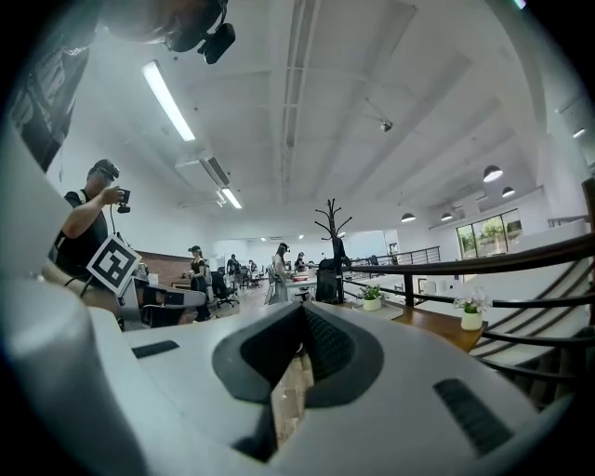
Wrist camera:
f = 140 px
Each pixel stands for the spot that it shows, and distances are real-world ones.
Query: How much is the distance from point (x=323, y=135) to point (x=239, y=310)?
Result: 4.58m
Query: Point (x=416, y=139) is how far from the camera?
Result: 2.41m
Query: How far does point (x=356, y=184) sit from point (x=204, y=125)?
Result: 4.51m
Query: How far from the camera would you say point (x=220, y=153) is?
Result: 2.48m
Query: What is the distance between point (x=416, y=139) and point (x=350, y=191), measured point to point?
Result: 2.75m
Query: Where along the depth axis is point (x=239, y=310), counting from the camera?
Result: 3.21m
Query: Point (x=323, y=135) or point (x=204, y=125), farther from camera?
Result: Point (x=323, y=135)
